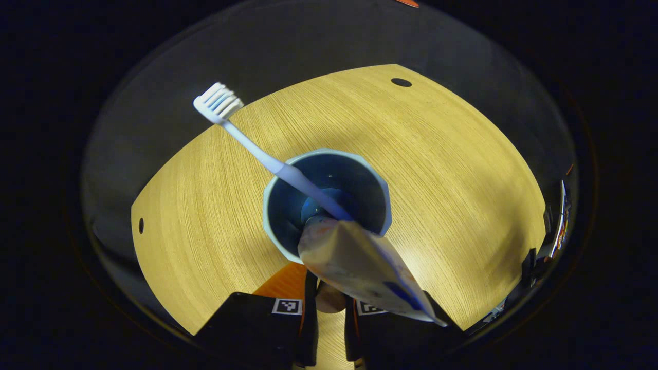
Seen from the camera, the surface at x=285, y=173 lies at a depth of 9.1 cm.
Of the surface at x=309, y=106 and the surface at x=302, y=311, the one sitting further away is the surface at x=309, y=106.
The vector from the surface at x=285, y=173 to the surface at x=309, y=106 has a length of 30.2 cm.
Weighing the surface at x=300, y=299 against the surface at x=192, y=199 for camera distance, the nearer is the surface at x=300, y=299.
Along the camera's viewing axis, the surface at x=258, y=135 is 29.9 cm out.
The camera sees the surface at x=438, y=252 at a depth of 18.9 cm.
